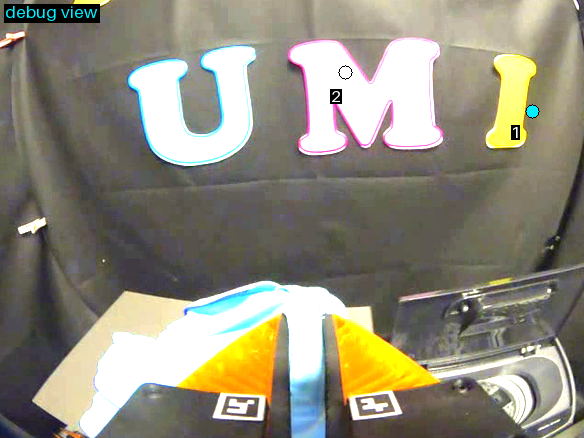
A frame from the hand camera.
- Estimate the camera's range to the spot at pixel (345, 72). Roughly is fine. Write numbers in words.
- sixty-one centimetres
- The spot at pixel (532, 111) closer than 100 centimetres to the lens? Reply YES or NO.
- YES
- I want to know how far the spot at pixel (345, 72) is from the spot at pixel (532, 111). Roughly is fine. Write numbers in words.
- fifty-eight centimetres
